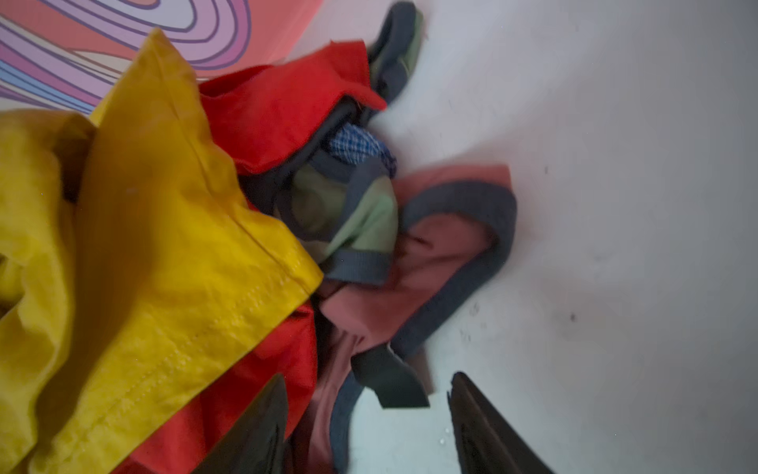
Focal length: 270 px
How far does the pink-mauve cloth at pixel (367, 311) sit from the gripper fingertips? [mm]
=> 59mm
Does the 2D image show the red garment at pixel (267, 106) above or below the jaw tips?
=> Above
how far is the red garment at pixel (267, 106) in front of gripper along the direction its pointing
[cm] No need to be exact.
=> 13cm
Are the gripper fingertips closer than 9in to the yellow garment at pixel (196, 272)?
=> Yes
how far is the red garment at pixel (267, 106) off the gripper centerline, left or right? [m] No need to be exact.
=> Left by 0.06m
